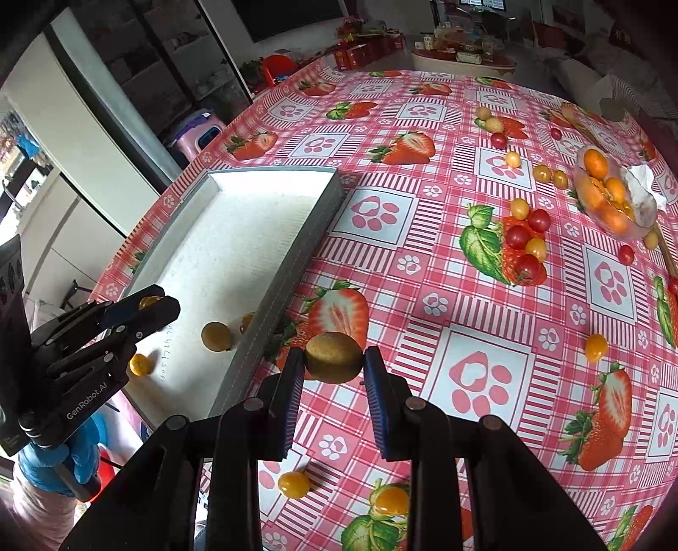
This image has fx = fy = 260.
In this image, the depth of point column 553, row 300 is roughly 15.2 centimeters.
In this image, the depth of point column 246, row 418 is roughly 7.1 centimeters.
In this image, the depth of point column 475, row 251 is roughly 19.2 centimeters.
